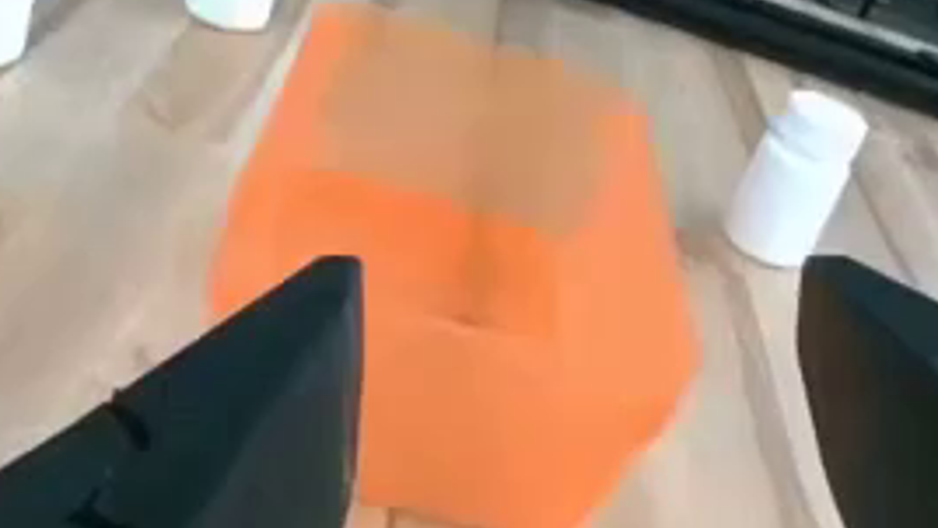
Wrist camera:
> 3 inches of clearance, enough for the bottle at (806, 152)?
yes
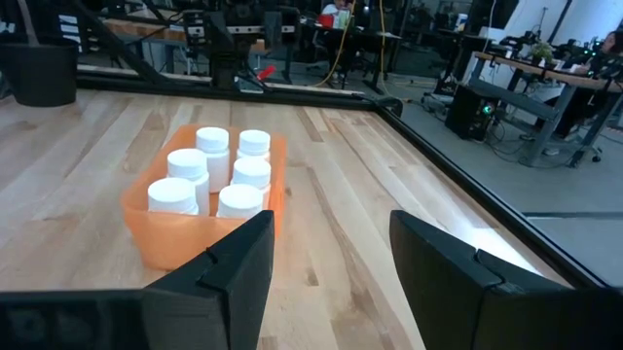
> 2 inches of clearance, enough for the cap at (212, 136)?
yes
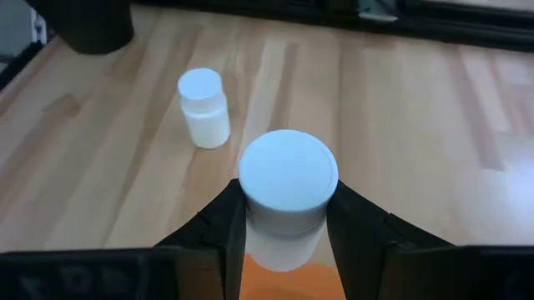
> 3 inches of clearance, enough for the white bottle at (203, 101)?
yes
